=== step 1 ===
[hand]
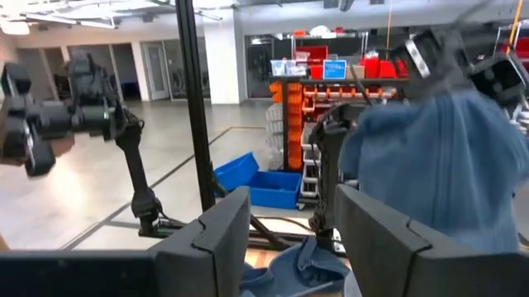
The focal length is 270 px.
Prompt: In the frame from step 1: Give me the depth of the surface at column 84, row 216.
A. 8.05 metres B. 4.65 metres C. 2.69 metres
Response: C.

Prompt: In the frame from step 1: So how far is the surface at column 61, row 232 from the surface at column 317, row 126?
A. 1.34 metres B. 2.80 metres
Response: B.

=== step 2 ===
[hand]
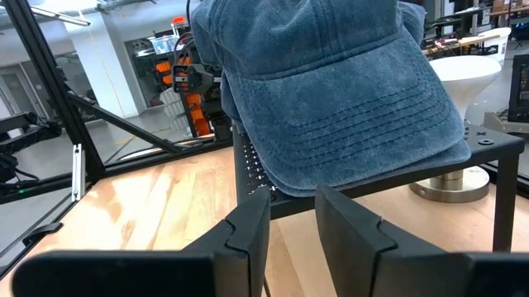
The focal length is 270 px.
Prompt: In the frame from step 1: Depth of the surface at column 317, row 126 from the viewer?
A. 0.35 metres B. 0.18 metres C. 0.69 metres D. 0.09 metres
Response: C.

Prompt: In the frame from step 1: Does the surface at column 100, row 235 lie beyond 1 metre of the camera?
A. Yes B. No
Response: A.

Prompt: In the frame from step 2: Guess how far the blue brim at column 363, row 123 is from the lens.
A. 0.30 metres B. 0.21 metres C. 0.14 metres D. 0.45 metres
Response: B.

